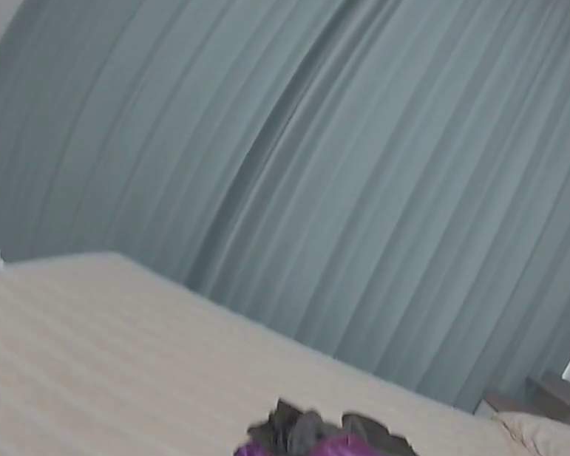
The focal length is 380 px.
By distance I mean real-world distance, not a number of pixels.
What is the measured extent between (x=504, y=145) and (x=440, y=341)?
93.0cm

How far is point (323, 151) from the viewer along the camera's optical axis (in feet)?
5.19

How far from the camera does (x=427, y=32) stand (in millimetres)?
1547

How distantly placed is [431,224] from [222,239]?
862mm

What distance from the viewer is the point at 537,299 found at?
1480mm

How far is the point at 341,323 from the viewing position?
61.43 inches

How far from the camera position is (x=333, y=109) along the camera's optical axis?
1.58 metres

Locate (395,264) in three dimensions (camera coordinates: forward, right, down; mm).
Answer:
(1538, 450, 148)

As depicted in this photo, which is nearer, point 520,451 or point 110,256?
point 520,451

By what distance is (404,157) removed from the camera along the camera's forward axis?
1.54m

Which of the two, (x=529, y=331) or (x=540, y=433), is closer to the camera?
(x=540, y=433)

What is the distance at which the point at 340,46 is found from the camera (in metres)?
1.58

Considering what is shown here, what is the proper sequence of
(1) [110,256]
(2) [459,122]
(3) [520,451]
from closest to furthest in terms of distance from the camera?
(3) [520,451] < (1) [110,256] < (2) [459,122]

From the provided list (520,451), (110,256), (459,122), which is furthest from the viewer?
(459,122)

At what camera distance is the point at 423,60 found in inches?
60.76

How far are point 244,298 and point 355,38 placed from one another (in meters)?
1.18

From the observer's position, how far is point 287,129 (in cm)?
160.0

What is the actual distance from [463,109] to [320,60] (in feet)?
2.11

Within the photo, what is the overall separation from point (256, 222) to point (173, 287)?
0.44m

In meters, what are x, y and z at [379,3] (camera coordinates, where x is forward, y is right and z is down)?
(1.575, 0.348, -1.003)

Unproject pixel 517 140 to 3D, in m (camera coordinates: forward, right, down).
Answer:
(1.486, 0.990, -0.427)

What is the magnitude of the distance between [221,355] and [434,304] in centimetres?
98.0

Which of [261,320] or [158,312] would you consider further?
[261,320]
